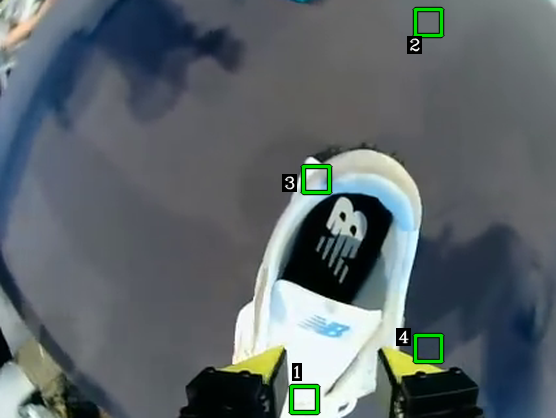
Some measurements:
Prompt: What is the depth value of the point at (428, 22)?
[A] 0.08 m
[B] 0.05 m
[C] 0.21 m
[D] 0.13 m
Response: C

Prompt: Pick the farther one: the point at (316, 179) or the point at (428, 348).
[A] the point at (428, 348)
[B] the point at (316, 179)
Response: A

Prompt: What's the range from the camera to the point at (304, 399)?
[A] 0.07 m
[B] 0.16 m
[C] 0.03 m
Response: B

